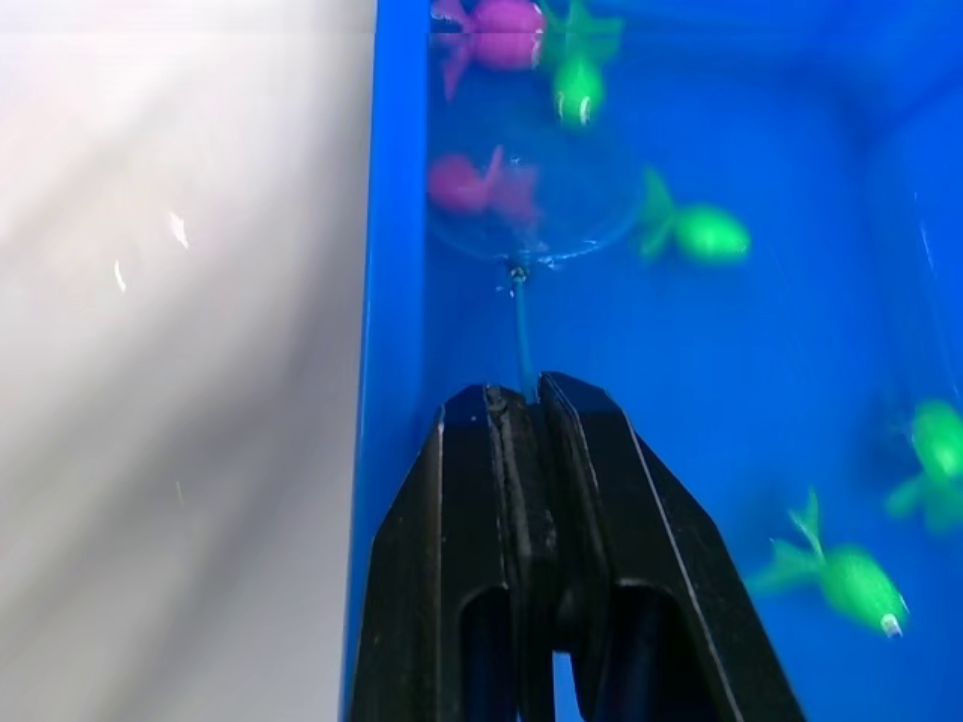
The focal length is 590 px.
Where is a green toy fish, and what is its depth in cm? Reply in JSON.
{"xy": [858, 587], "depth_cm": 14.9}
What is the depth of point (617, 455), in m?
0.07
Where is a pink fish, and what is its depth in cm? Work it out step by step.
Location: (500, 36)
Edges: (452, 48), (541, 34)
Span in pixels = sqrt((541 - 452)**2 + (48 - 34)**2) = 90 px
True span ~ 2.8 cm
Distance = focal length * true span / span in pixels = 590 * 2.8 / 90 = 18.4 cm
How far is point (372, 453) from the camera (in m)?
0.08
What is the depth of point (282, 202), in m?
0.20
